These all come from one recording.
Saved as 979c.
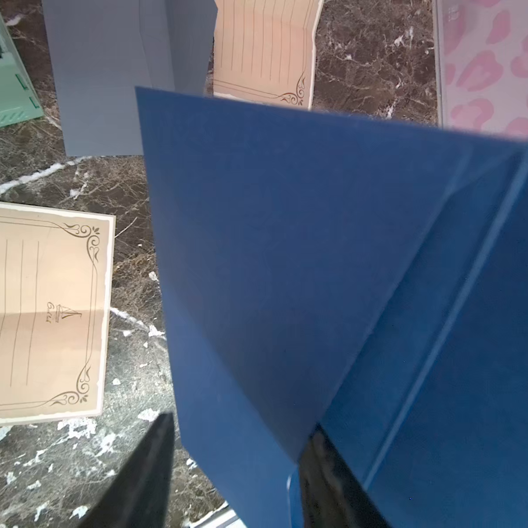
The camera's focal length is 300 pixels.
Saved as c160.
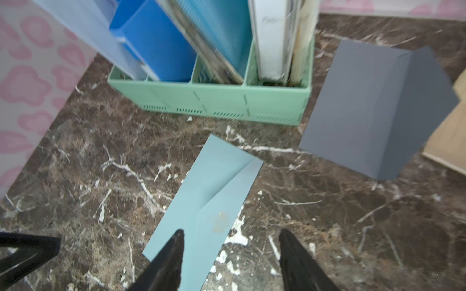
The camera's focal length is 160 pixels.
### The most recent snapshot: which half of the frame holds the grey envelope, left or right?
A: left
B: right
B

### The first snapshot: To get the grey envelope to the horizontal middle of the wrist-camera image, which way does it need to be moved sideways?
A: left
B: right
B

